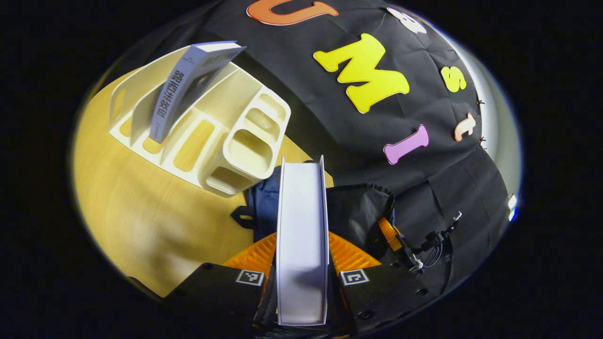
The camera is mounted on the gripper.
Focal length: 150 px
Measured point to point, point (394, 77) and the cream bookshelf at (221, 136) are 677 mm apart.
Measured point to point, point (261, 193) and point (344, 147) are 494 mm apart.
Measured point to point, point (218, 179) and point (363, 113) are 597 mm apart.
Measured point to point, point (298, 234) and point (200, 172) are 280 mm apart.
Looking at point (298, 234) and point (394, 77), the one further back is point (394, 77).
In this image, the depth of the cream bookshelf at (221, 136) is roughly 351 mm.
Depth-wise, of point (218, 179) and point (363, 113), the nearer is point (218, 179).
